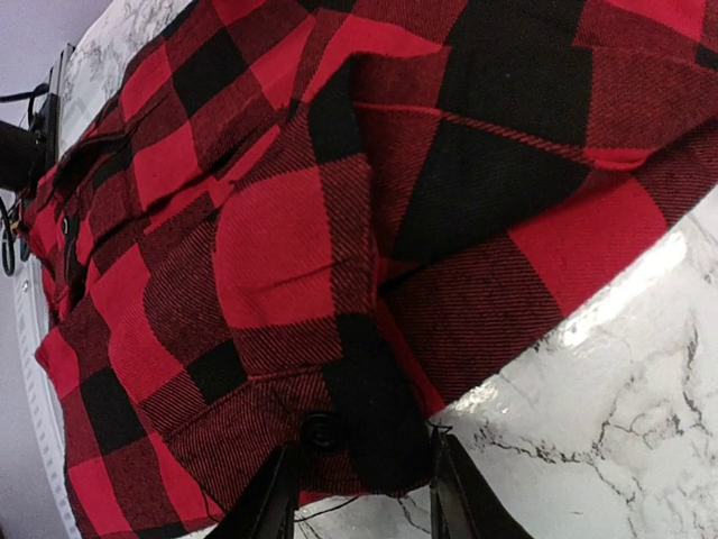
Query: Of the point at (159, 189) and the point at (16, 195), is the latter farther from the camera? (Y/N)
Result: Y
Query: Compared with the point at (81, 237), is the point at (481, 75) farther from the camera? (Y/N)
Result: N
Query: Now find how far the point at (16, 195) is from the point at (535, 355).
Result: The distance from the point at (535, 355) to the point at (16, 195) is 42.2 centimetres.
Query: ok so the point at (201, 39) and the point at (535, 355), which one is further away from the camera in this shot
Result: Between the point at (535, 355) and the point at (201, 39), the one that lies farther from the camera is the point at (201, 39).
Query: In this picture, how far from the camera is the point at (386, 139)?
Result: The scene depth at the point at (386, 139) is 8.8 centimetres.
Query: In three-dimensional space, how far apart are the point at (481, 75) and the point at (386, 139)?
Result: The real-world distance between the point at (481, 75) and the point at (386, 139) is approximately 2.8 centimetres.
